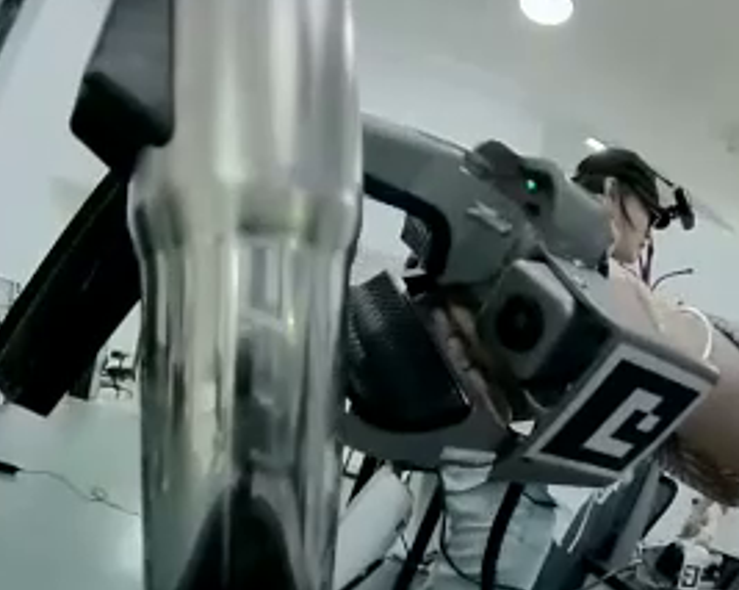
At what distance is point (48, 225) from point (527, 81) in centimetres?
630.2

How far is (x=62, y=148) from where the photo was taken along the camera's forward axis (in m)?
4.081

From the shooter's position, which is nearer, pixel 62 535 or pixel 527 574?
pixel 527 574

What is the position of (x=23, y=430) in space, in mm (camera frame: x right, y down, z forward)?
(-2437, 857, 2195)

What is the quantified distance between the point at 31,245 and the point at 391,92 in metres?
4.550

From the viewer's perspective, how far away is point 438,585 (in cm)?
74.8

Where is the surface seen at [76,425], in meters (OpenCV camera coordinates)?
(-2.448, 1.007, 2.827)

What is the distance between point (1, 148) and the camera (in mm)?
3048

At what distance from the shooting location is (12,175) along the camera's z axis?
10.757 feet

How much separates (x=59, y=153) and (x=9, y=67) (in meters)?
1.235

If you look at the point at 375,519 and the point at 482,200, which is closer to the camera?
the point at 482,200

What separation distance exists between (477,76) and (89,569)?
6457 millimetres

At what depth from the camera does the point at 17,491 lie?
1.385 metres

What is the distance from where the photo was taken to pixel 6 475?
4.849 feet

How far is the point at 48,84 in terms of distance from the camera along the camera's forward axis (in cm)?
357.7

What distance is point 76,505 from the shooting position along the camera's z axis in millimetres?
1508

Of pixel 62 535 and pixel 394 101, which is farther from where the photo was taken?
pixel 394 101
